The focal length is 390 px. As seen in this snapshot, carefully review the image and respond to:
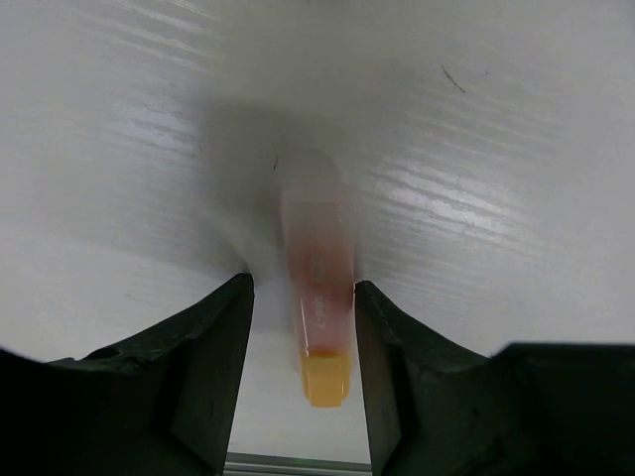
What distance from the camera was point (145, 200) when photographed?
0.127 metres

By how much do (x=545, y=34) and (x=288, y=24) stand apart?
0.068 meters

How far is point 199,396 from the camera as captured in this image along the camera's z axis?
0.084 m

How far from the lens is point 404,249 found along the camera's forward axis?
5.78 inches

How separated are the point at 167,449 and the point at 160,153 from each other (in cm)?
8.2

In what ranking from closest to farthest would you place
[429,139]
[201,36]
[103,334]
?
[201,36] → [429,139] → [103,334]

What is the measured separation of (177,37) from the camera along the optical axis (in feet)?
0.319

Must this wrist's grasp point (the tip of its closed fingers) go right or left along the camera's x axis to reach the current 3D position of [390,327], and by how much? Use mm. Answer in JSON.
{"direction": "right", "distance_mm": 23}

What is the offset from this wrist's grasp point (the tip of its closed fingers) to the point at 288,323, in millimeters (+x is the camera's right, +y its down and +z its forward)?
(-7, 19, 22)

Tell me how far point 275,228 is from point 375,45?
2.61 inches

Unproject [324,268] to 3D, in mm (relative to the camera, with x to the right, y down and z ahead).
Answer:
(3, 10, 146)

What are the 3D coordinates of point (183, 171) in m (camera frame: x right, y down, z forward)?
(-0.042, -0.022, 0.121)

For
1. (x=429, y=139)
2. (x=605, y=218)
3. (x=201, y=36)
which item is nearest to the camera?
(x=201, y=36)

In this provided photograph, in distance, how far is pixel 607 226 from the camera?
0.477ft

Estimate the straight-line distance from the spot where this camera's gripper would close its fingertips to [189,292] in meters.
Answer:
0.046

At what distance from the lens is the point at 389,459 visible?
0.258ft

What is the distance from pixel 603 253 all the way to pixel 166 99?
6.67 inches

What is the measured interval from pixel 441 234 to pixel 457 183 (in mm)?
21

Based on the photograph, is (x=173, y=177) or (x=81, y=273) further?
(x=81, y=273)

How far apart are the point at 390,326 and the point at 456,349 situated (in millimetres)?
18

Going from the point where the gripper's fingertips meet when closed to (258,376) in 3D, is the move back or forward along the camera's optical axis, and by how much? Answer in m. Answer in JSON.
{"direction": "forward", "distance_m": 0.046}

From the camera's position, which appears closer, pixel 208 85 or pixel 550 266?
pixel 208 85

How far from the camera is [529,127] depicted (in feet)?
0.388

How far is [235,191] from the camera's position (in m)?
0.127

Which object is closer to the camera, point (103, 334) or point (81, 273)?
point (81, 273)

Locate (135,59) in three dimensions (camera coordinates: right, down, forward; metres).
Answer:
(-0.047, -0.047, 0.100)

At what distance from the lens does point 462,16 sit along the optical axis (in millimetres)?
98
